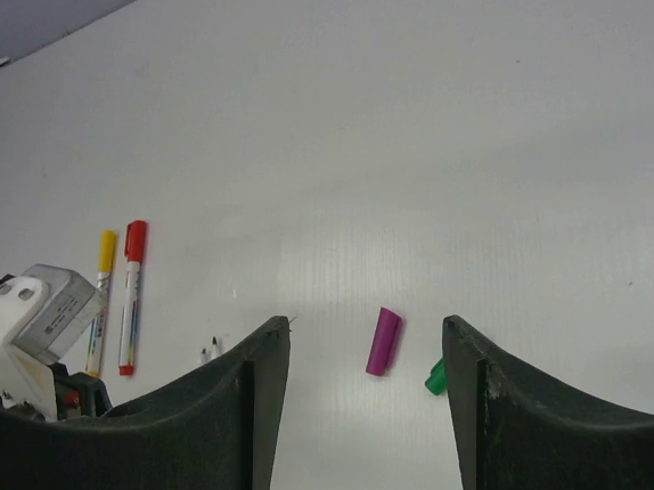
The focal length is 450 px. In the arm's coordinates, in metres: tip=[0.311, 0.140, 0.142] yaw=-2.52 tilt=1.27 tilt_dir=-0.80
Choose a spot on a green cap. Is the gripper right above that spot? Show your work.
Green cap: at (435, 383)
Where the gripper would land: (466, 371)
Offset right in the image ~ -0.017 m
Offset up in the image ~ -0.006 m
Image right, in the arm's axes = (cos(yaw), sin(yaw)) = (cos(-2.52), sin(-2.52)) = (-0.813, -0.582)
Image up, in the arm's axes = (-sin(yaw), cos(yaw)) = (0.582, -0.813)
Move = offset right * image right + offset up * image up = -0.017 * (-0.813, -0.582) + (-0.006) * (0.582, -0.813) = (0.010, 0.015) m
Goal = tip + move = (0.311, 0.140) + (0.010, 0.015) = (0.321, 0.155) m
Length of the move = sqrt(0.010**2 + 0.015**2) = 0.018 m
Lined up (within 0.02 m)? 0.018 < 0.02, so yes
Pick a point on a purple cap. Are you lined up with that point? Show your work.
Purple cap: at (390, 323)
Where the gripper would land: (466, 371)
Offset right in the image ~ -0.043 m
Offset up in the image ~ 0.031 m
Image right, in the arm's axes = (cos(yaw), sin(yaw)) = (cos(-2.52), sin(-2.52)) = (-0.813, -0.582)
Image up, in the arm's axes = (-sin(yaw), cos(yaw)) = (0.582, -0.813)
Move = offset right * image right + offset up * image up = -0.043 * (-0.813, -0.582) + 0.031 * (0.582, -0.813) = (0.053, 0.000) m
Goal = tip + move = (0.311, 0.140) + (0.053, 0.000) = (0.364, 0.140) m
Length of the move = sqrt(0.053**2 + 0.000**2) = 0.053 m
Lined up (within 0.02 m)? 0.053 >= 0.02, so no
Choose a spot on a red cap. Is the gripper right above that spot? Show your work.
Red cap: at (137, 229)
Where the gripper would land: (466, 371)
Offset right in the image ~ -0.287 m
Offset up in the image ~ 0.143 m
Image right, in the arm's axes = (cos(yaw), sin(yaw)) = (cos(-2.52), sin(-2.52)) = (-0.813, -0.582)
Image up, in the arm's axes = (-sin(yaw), cos(yaw)) = (0.582, -0.813)
Move = offset right * image right + offset up * image up = -0.287 * (-0.813, -0.582) + 0.143 * (0.582, -0.813) = (0.317, 0.051) m
Goal = tip + move = (0.311, 0.140) + (0.317, 0.051) = (0.628, 0.191) m
Length of the move = sqrt(0.317**2 + 0.051**2) = 0.321 m
Lined up (within 0.02 m)? 0.321 >= 0.02, so no
